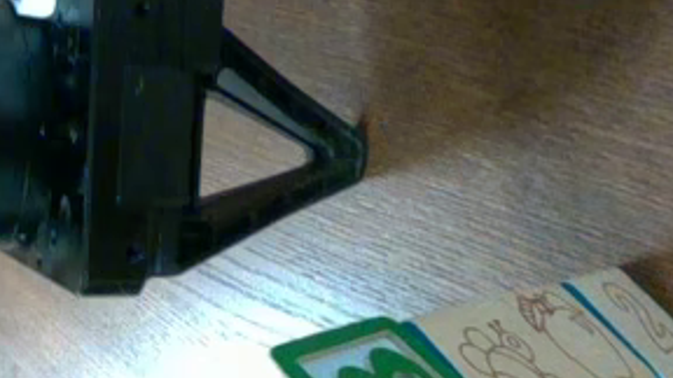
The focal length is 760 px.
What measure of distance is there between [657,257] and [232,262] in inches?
5.91

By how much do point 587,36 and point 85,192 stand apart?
0.410 feet

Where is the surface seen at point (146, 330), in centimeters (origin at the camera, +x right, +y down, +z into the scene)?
(-8.3, 6.1, 31.9)

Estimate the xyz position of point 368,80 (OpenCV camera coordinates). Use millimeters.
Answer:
(9, -32, 237)

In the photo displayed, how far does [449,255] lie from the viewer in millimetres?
220

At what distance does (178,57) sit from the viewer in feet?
0.497

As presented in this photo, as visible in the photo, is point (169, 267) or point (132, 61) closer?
point (132, 61)

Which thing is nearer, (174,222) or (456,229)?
(174,222)

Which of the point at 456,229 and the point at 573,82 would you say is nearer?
the point at 573,82

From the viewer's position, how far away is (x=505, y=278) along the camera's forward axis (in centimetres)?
20.8

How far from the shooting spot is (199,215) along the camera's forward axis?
19.2 centimetres

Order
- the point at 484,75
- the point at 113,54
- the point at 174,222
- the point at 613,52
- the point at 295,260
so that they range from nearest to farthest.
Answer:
the point at 113,54 → the point at 174,222 → the point at 613,52 → the point at 484,75 → the point at 295,260

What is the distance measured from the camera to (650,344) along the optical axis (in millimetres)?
164

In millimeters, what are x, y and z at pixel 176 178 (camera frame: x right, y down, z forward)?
(-33, -2, 153)

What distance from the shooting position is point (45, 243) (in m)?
0.165

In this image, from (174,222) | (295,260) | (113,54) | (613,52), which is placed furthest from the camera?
(295,260)

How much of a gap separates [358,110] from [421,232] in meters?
0.043

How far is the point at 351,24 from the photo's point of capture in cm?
24.1

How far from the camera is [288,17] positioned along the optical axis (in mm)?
258

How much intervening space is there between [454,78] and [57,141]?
0.363 ft

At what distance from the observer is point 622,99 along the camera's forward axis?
18.9 cm

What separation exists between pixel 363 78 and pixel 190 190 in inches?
3.79

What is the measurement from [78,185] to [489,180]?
111 mm
